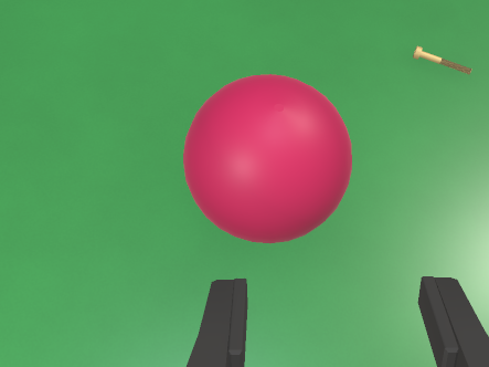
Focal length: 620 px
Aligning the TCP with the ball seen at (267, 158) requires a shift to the left.
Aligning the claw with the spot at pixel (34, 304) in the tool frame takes 0.089 meters to the left and 0.064 meters down.
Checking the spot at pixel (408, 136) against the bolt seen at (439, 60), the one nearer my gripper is the spot at pixel (408, 136).
